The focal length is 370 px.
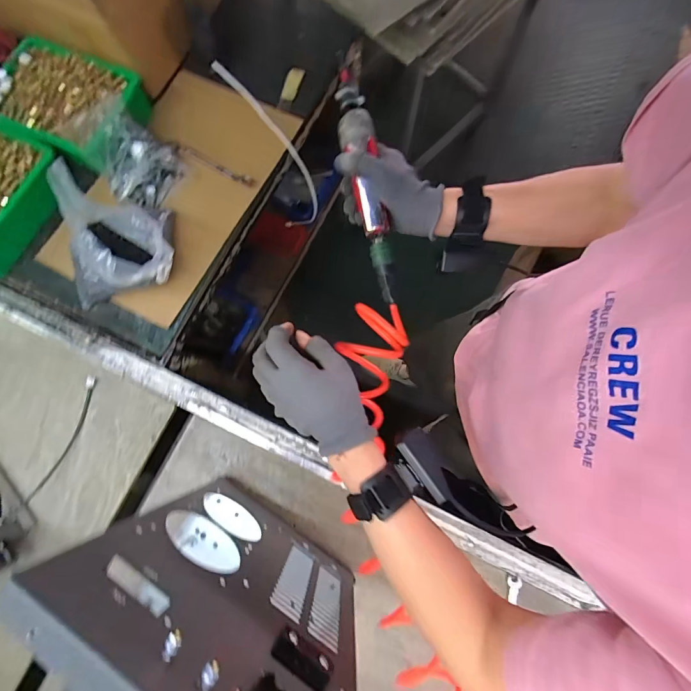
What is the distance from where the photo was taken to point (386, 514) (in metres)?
0.318

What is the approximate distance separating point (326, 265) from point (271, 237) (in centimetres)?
20.7

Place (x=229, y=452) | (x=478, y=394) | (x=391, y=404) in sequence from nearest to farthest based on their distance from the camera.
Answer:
1. (x=478, y=394)
2. (x=229, y=452)
3. (x=391, y=404)

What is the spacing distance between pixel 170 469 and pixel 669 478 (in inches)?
24.05

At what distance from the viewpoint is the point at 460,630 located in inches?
11.04

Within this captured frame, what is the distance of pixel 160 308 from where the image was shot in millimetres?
625

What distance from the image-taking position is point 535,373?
0.302m

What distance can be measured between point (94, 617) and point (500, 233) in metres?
0.482

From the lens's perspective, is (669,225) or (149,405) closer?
(669,225)

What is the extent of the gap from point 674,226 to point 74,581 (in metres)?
0.422

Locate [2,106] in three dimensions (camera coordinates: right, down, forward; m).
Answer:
(-0.606, -0.421, 0.654)

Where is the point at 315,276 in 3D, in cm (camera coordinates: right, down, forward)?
(-9.4, -21.4, 114.5)

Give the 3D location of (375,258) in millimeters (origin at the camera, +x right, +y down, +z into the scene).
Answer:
(36, -105, 445)

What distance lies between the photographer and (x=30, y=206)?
62.1cm

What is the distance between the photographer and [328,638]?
1.639ft

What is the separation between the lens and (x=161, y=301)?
626 mm

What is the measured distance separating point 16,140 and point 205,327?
1.762ft

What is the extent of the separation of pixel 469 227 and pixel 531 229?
65 mm

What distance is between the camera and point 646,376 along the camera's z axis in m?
0.207

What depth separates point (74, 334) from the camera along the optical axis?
0.645 metres

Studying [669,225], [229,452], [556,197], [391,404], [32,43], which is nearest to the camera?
[669,225]

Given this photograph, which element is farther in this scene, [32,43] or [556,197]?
[32,43]
